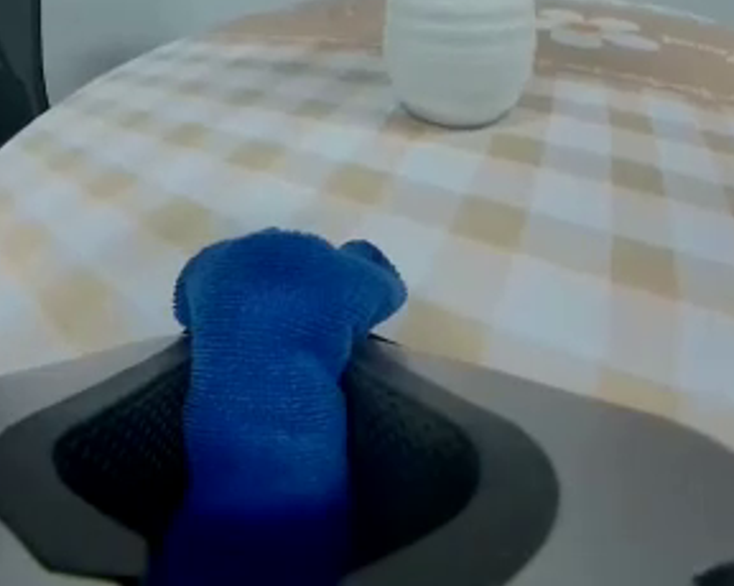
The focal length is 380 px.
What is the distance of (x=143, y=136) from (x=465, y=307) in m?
0.26

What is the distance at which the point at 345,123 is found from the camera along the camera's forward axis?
250 mm

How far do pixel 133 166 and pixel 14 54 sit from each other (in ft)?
2.39

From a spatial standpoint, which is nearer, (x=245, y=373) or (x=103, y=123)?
(x=245, y=373)

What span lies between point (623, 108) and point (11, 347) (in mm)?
405

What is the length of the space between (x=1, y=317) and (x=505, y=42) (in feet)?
1.02

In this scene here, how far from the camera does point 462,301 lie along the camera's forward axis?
16.1 centimetres

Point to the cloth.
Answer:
(276, 281)

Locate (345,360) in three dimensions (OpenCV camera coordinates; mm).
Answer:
(-5, 16, 94)

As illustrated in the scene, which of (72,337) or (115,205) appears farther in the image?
(115,205)

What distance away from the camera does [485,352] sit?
0.15m

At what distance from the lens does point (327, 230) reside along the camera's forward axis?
0.613 feet

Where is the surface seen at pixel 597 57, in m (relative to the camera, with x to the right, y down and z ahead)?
(0.240, -0.207, 0.314)

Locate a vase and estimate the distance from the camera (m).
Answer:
(460, 1), 0.170 m

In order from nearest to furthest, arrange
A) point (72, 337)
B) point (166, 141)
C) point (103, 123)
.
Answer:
1. point (72, 337)
2. point (166, 141)
3. point (103, 123)

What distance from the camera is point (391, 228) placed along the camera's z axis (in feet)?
0.61

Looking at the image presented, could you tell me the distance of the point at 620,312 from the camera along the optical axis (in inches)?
6.06

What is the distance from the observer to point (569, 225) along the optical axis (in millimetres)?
183

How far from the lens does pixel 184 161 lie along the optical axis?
0.23 meters
